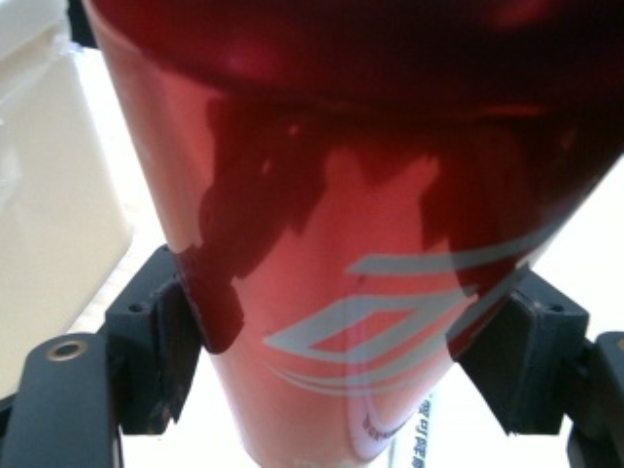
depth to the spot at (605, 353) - 65 millimeters.
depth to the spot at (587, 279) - 251 millimeters.
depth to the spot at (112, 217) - 226 millimeters.
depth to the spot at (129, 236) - 248 millimeters.
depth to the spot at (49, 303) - 194 millimeters.
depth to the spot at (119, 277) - 235 millimeters.
